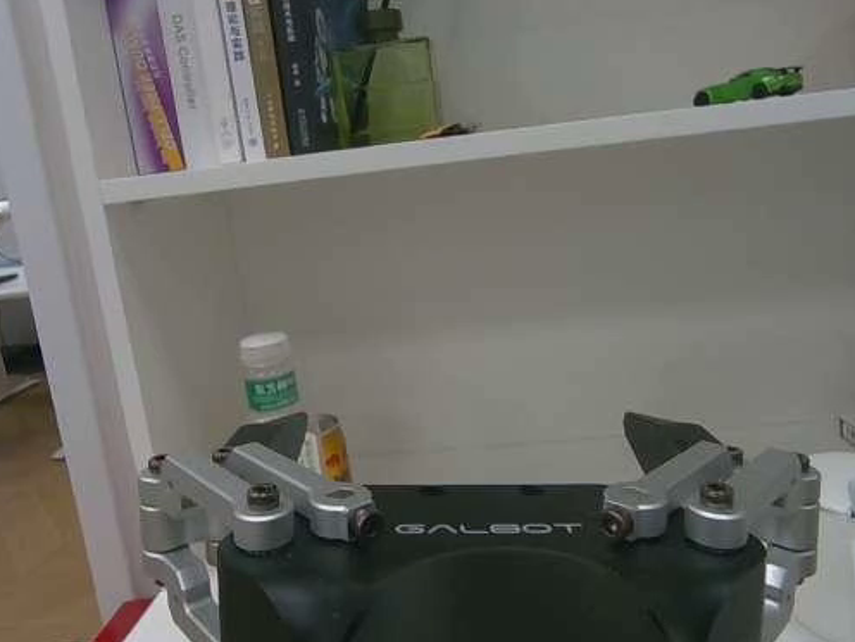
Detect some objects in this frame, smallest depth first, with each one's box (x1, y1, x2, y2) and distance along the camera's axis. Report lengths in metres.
1. green toy car: [693, 66, 803, 105], 0.502 m
2. white lidded jar: [240, 331, 302, 423], 0.547 m
3. green glass bottle: [331, 9, 441, 147], 0.594 m

